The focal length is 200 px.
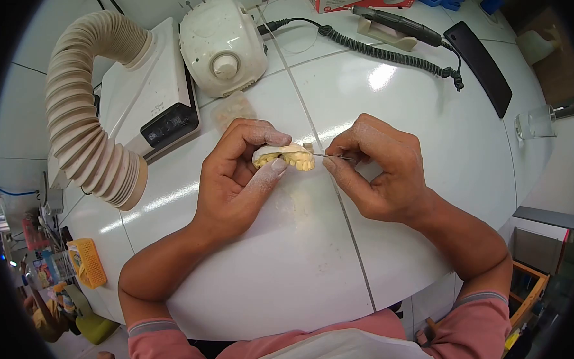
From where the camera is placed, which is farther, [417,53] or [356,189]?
[417,53]

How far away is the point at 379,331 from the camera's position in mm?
193

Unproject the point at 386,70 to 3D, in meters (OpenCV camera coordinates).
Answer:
(0.142, -0.156, 0.226)

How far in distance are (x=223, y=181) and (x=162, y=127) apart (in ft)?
0.382

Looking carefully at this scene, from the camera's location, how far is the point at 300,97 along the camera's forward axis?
9.61 inches

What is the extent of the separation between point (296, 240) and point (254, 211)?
0.300ft

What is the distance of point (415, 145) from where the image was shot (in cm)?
15.6

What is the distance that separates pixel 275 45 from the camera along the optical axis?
9.62 inches

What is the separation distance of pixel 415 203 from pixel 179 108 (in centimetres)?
27.7

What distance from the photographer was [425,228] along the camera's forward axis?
0.597ft

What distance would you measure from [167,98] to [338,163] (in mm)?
214

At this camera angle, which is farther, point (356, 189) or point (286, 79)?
point (286, 79)

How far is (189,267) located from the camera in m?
0.247

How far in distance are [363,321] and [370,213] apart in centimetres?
20.6

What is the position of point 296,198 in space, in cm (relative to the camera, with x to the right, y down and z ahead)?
(1.2, 2.4, 25.0)

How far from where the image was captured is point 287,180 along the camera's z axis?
0.250 meters

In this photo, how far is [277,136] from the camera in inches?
7.16

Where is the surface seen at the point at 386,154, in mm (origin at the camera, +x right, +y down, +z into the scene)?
(82, -20, 147)

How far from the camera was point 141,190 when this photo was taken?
152 millimetres

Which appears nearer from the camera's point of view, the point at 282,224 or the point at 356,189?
the point at 356,189

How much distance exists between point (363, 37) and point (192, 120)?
0.908ft
